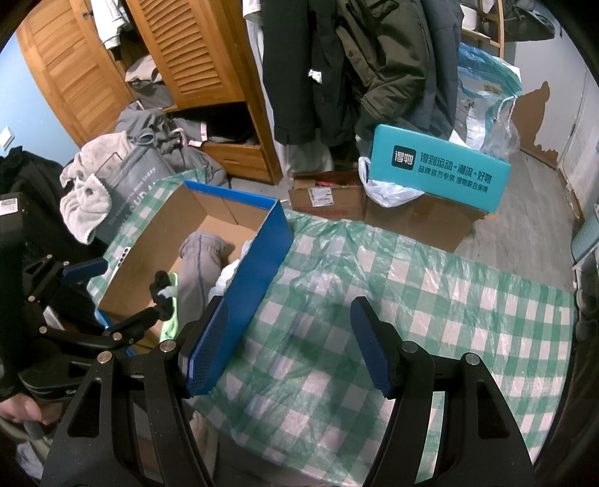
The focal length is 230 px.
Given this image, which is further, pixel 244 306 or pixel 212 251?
pixel 212 251

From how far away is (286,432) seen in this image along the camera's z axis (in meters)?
0.237

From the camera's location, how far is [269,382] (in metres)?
0.277

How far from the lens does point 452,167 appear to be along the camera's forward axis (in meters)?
0.390

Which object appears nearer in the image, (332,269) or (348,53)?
(332,269)

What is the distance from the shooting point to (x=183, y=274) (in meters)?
0.343

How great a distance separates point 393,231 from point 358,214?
165mm

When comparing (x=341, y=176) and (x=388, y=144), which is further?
(x=341, y=176)

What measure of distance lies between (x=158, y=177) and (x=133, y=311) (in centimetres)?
45.2

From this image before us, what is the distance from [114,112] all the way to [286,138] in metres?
0.985

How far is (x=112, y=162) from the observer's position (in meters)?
0.572

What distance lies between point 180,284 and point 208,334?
0.955ft

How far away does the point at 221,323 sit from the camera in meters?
0.101

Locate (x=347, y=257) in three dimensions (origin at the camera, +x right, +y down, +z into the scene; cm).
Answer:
(8.9, 2.3, 34.8)

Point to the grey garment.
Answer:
(198, 270)

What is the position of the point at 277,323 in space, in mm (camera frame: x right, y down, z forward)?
(-19, 120, 328)

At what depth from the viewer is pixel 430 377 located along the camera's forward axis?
0.057 metres

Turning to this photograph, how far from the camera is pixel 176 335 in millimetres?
341
